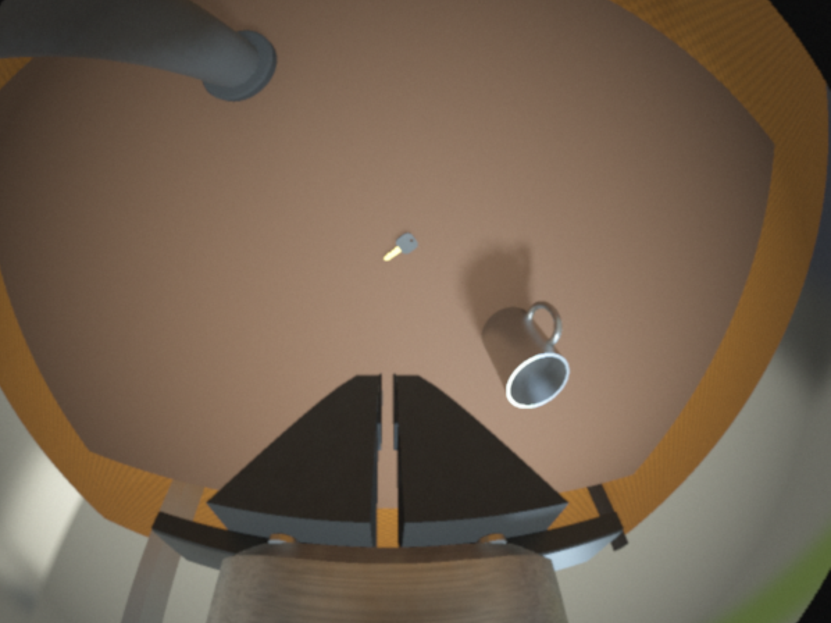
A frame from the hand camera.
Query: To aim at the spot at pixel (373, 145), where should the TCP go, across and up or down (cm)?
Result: Left: 1.6 cm; up: 10.1 cm
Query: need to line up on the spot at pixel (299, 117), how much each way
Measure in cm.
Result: Left: 9.8 cm; up: 13.9 cm
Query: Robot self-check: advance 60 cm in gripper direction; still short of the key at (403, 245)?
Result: Nope
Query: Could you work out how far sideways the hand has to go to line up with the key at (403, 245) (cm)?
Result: Right: 1.9 cm
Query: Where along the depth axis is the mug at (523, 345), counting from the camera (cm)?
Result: 34.0 cm
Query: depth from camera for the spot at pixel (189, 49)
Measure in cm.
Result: 12.9 cm
